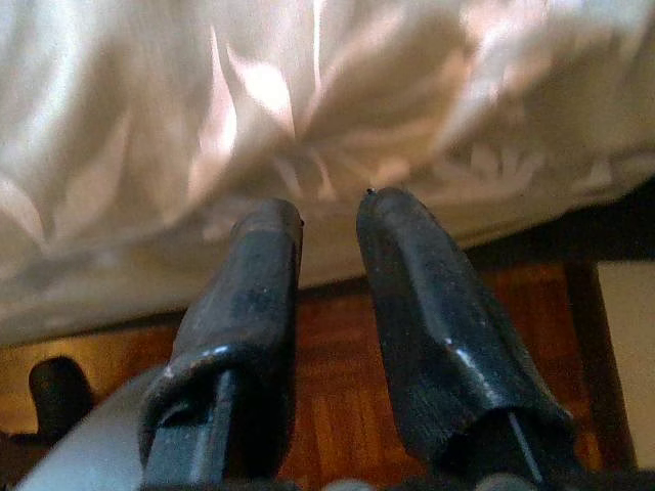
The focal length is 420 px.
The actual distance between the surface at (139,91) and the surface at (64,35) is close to 2.5 cm.
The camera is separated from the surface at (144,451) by 6.1 cm.
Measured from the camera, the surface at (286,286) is 6.3 cm away.
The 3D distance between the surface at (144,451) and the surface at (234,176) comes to 10.1 cm.
